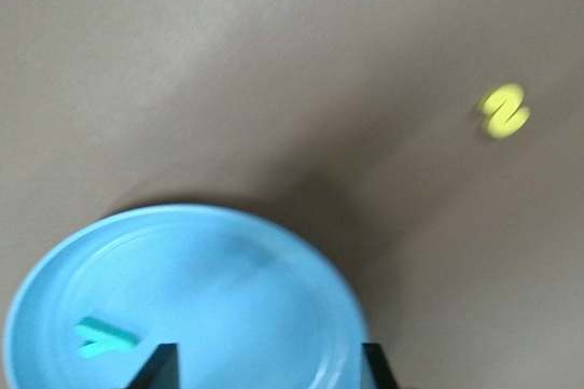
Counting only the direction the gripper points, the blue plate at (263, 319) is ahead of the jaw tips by 8cm.
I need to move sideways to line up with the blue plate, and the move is 1cm to the left.
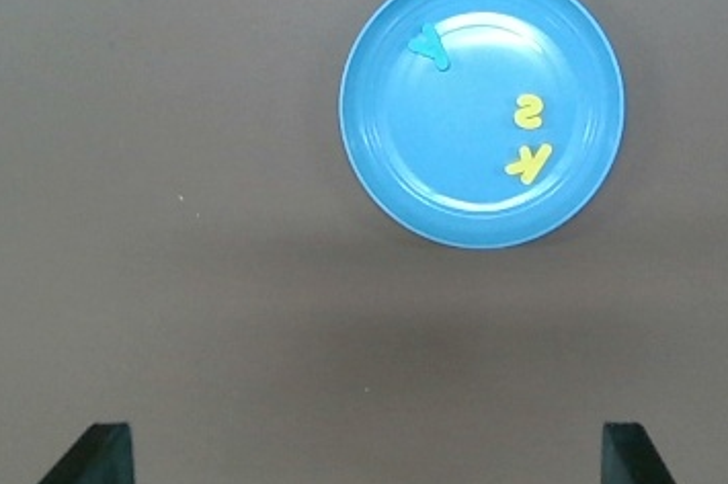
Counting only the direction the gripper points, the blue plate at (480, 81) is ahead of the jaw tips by 41cm.
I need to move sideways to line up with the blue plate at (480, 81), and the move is 5cm to the right.
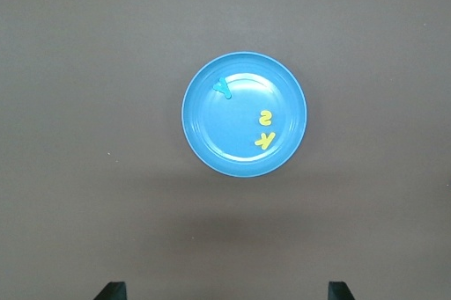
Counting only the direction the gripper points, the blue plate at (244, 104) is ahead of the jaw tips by 40cm.
